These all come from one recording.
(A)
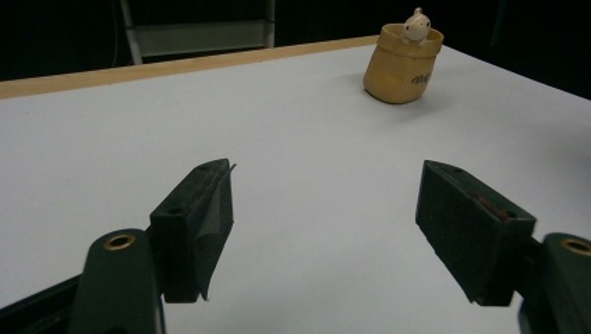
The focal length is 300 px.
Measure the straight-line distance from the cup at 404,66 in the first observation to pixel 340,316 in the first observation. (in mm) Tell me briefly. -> Somewhere around 288 mm.
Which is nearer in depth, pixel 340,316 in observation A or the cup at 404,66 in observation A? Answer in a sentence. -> That's pixel 340,316 in observation A.
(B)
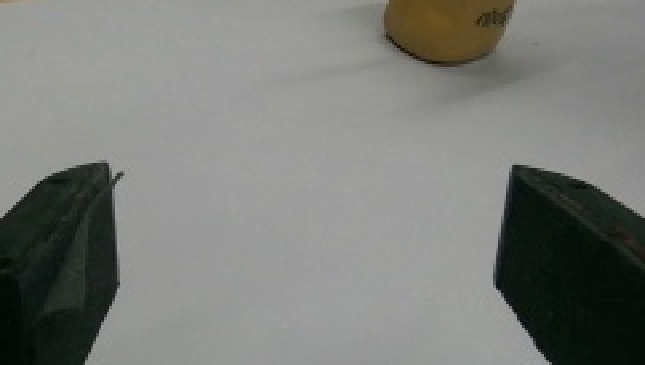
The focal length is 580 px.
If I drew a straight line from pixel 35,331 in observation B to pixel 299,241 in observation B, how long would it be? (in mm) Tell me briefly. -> Estimated: 181 mm.
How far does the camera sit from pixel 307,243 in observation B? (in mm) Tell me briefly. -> About 243 mm.
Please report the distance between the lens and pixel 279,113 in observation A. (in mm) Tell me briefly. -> Roughly 339 mm from the viewpoint.
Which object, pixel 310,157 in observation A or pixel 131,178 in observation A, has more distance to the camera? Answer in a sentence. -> I think pixel 310,157 in observation A.
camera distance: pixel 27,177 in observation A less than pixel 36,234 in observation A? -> no
